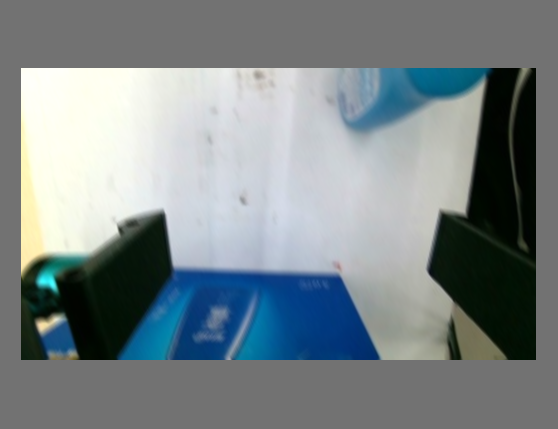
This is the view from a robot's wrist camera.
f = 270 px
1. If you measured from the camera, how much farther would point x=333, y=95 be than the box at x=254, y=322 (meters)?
about 0.071 m
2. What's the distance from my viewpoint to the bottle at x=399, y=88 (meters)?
about 0.158 m
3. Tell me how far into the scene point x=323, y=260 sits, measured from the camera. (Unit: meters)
about 0.327 m
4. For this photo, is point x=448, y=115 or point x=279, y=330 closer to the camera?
point x=279, y=330
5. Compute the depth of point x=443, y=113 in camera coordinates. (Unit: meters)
about 0.295 m
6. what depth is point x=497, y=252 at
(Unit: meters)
about 0.073 m
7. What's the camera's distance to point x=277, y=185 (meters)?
about 0.310 m
